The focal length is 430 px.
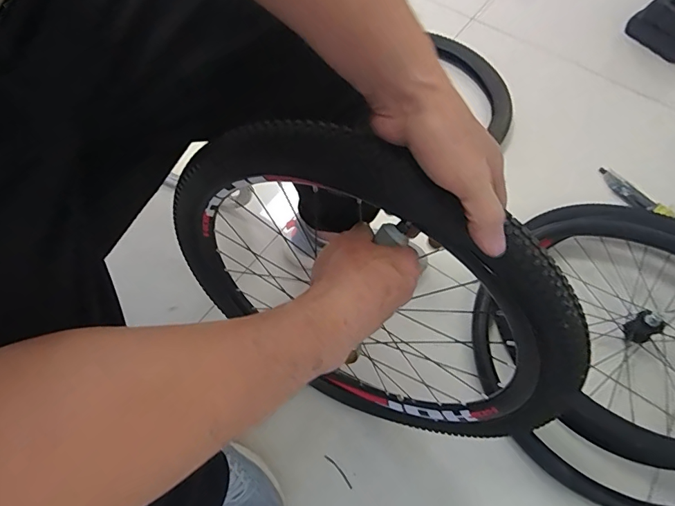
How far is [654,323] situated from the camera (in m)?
0.762

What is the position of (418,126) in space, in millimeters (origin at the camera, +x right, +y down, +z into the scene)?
(57, -90, 314)

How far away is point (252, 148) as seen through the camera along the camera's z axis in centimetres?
41.8

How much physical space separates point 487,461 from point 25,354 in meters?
0.722

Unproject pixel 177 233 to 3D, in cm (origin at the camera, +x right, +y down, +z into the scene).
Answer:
(-22.7, -2.7, 59.2)

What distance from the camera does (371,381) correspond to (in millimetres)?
691

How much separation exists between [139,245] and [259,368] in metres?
0.398

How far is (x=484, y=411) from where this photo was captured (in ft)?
1.821

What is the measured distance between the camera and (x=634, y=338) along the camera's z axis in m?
0.807

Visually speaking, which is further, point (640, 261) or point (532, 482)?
point (640, 261)

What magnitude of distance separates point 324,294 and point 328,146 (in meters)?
0.154

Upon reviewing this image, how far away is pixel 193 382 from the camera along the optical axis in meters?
0.210

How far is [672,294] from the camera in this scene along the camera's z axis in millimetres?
897

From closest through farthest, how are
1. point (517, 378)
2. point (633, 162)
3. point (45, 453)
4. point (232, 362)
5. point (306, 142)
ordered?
point (45, 453) < point (232, 362) < point (306, 142) < point (517, 378) < point (633, 162)

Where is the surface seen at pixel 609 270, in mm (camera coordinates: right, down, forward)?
(527, 35, 883)

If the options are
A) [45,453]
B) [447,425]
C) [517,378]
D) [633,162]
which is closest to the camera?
[45,453]

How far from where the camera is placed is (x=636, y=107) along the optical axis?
120.2 centimetres

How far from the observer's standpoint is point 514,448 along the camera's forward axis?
73.5 centimetres

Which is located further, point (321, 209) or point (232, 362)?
point (321, 209)

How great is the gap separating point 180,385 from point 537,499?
28.09 inches

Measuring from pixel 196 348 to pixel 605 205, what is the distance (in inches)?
40.81

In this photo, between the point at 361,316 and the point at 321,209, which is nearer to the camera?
the point at 361,316

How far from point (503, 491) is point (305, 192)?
0.587 m
